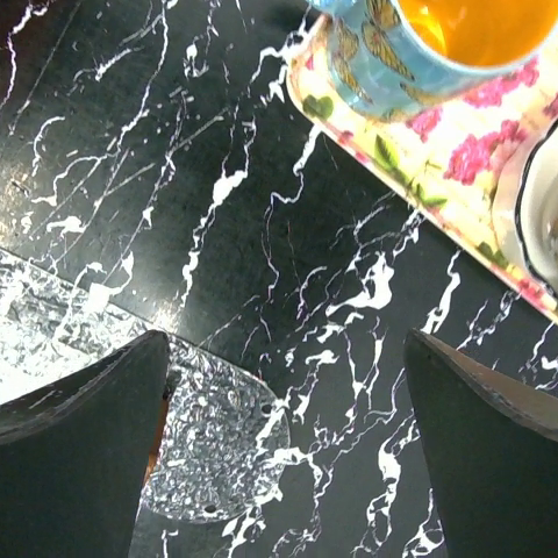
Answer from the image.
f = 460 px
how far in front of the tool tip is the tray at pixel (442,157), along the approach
About 0.190 metres
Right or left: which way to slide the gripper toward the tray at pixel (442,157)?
Right
